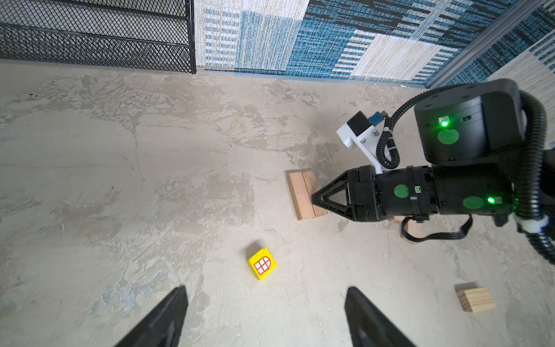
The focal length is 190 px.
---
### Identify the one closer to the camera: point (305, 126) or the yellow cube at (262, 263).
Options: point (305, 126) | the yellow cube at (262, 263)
the yellow cube at (262, 263)

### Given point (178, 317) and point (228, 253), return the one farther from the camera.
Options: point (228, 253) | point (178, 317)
point (228, 253)

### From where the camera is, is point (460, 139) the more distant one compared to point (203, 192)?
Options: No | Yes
No

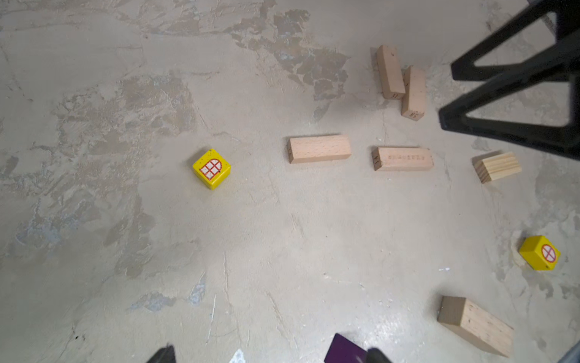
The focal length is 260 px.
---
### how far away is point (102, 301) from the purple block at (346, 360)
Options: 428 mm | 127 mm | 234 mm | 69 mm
234 mm

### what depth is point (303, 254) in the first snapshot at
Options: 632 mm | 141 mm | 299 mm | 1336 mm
299 mm

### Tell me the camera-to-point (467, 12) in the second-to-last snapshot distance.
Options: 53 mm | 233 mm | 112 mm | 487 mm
487 mm

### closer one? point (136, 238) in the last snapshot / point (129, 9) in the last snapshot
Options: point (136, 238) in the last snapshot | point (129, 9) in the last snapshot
point (136, 238) in the last snapshot

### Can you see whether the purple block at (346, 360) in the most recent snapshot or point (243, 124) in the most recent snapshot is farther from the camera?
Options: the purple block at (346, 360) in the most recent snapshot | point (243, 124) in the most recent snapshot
point (243, 124) in the most recent snapshot

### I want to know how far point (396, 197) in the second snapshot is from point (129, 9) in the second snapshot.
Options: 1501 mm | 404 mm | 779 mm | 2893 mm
404 mm

